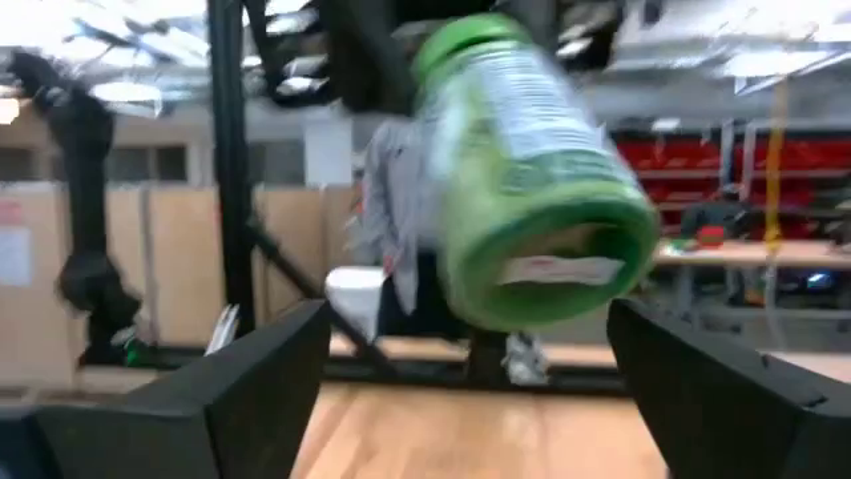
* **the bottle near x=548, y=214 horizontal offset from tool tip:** right by 12 millimeters
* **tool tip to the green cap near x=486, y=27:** 86 millimeters
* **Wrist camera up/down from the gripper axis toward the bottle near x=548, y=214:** up
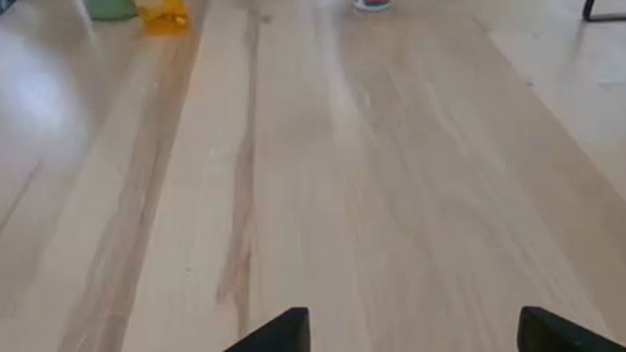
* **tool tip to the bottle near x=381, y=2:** 391 millimeters
